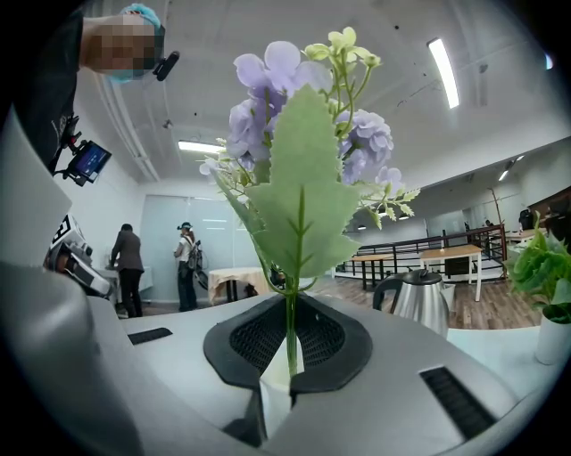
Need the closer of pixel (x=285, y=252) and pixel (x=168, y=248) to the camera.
Pixel (x=285, y=252)
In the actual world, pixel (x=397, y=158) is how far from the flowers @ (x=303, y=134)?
4.0 m
